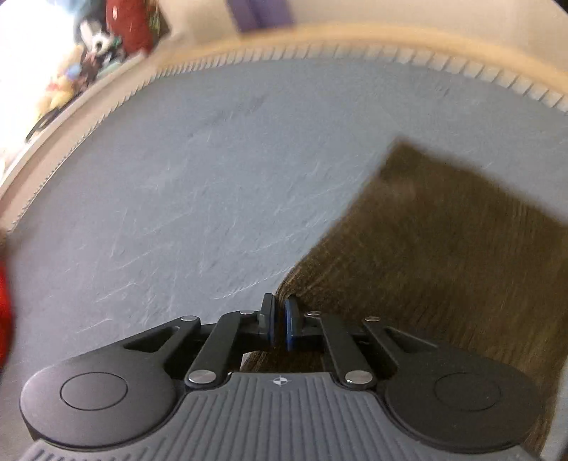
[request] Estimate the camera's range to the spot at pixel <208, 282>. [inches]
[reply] About 8.9 inches from the camera.
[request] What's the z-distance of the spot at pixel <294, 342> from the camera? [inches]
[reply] It's about 3.5 inches away.
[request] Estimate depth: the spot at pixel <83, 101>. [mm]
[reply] Around 657 millimeters.
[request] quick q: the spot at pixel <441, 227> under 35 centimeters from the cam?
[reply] Yes.
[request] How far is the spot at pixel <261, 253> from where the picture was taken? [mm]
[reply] Looks like 227 millimeters.
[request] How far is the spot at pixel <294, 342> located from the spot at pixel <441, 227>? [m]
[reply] Close to 0.140 meters.
